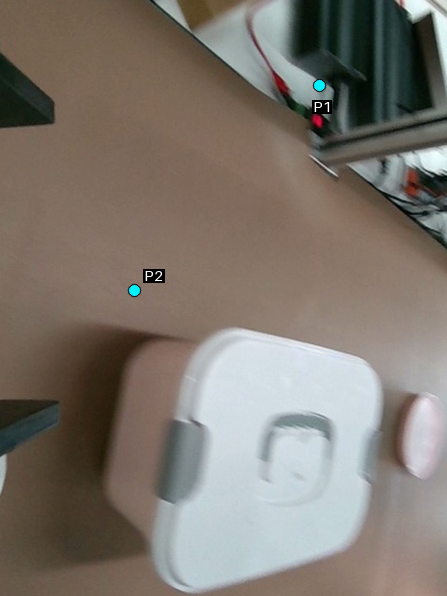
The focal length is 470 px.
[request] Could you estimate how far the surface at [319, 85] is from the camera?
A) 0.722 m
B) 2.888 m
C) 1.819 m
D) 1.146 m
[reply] A
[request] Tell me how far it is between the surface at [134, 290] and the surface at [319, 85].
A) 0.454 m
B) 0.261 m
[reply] A
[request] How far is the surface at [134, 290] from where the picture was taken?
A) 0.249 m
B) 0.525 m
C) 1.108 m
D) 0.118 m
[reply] B
